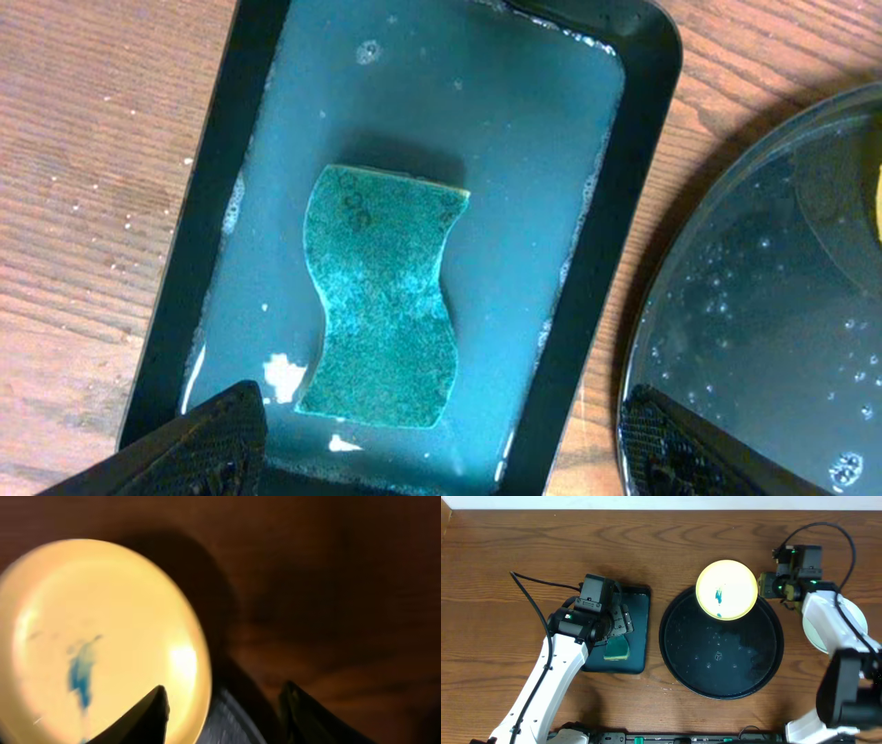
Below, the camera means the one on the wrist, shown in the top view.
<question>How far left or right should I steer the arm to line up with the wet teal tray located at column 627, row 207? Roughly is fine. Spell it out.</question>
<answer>Nine centimetres to the right.</answer>
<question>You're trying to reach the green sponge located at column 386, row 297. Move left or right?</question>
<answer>Left.</answer>
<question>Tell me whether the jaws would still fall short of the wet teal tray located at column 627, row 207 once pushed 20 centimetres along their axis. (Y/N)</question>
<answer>N.</answer>
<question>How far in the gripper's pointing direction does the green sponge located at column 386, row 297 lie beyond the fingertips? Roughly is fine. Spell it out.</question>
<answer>Ten centimetres.</answer>
